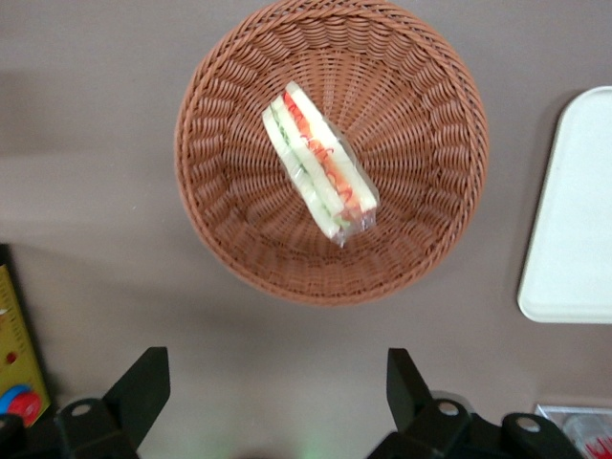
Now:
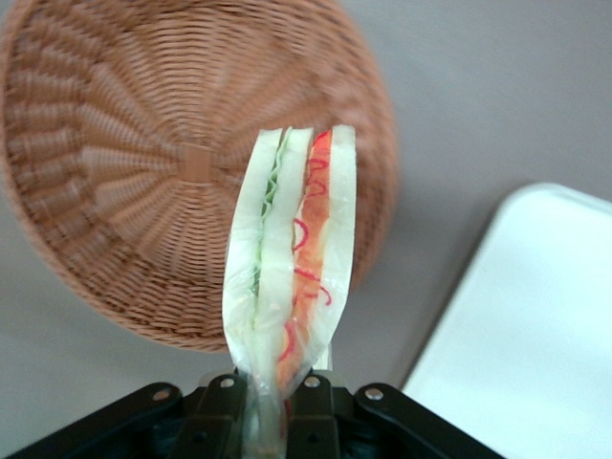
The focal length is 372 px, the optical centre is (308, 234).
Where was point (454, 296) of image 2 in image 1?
[542, 198]
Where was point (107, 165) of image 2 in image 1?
[255, 190]
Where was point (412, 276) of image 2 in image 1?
[505, 194]
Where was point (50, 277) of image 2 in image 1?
[222, 293]
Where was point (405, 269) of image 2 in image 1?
[498, 190]
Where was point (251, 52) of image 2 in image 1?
[346, 70]
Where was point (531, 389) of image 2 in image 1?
out of view
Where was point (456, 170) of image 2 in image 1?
[518, 103]
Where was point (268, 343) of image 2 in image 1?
moved
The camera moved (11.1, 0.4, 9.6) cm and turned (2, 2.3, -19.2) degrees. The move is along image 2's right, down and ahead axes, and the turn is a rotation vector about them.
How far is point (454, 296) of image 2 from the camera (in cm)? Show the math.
In image 1: (542, 198)
Lens distortion: small
Corrected for the turn = (542, 198) rotated by (-2, -2.3, 19.2) degrees = (519, 286)
Shift in x = 519 - 454 = 65 px
Pixels from centre = 519 - 308 = 211 px
Depth = (focal length · move right - pixels from centre · move ahead) / shift = (372 · 11.1 - 211 · 9.6) / 65 = (4129.2 - 2025.6) / 65 = 2103.6 / 65 = 32.4 cm
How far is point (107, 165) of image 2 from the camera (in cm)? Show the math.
In image 1: (255, 190)
Lens distortion: small
Corrected for the turn = (255, 190) rotated by (-2, -2.3, 19.2) degrees = (256, 185)
Shift in x = 256 - 107 = 149 px
Pixels from centre = 256 - 308 = -52 px
Depth = (focal length · move right - pixels from centre · move ahead) / shift = (372 · 11.1 - (-52) · 9.6) / 149 = (4129.2 - (-499.2)) / 149 = 4628.4 / 149 = 31.1 cm
